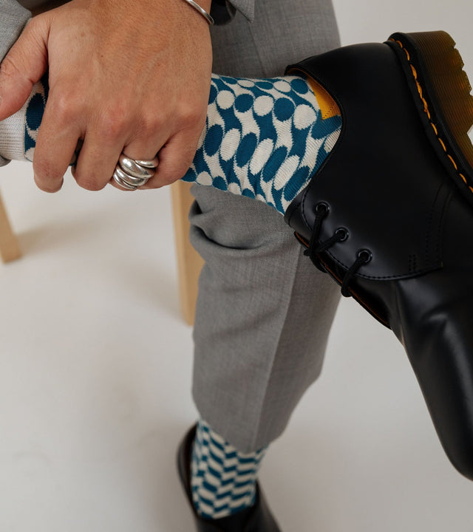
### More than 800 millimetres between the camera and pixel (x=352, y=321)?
Yep.

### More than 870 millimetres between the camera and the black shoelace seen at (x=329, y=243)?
Nope.

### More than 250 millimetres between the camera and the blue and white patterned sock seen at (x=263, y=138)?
Yep.

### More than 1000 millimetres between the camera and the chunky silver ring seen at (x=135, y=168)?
Nope.

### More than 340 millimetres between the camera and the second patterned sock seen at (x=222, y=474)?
Yep.

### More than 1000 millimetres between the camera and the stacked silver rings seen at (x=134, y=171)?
Nope.

